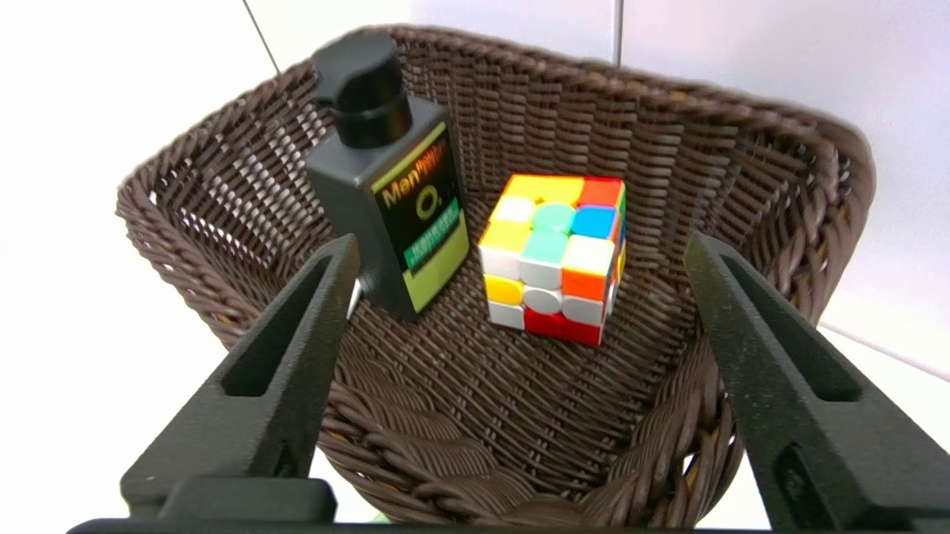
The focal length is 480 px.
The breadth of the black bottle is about 6.9 centimetres.
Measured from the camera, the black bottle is 19.4 centimetres away.
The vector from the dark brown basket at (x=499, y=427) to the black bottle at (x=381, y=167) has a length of 12.8 centimetres.
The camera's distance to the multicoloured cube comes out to 22.0 centimetres.
